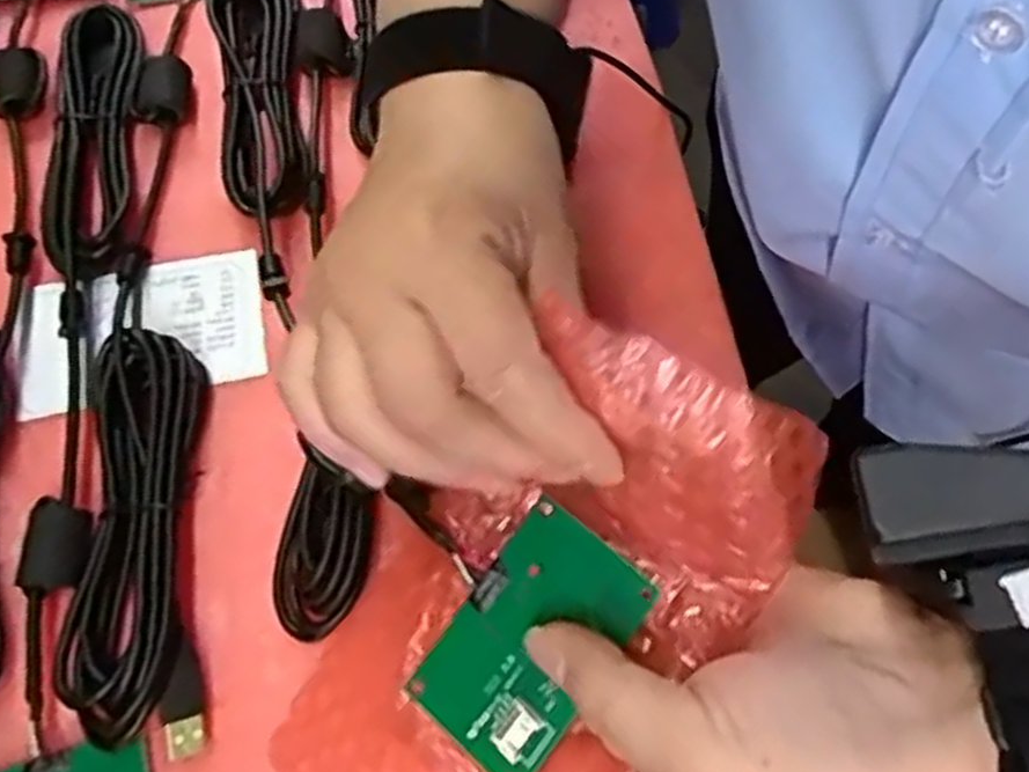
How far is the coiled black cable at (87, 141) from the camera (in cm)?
42.7
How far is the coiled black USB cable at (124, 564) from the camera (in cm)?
35.3
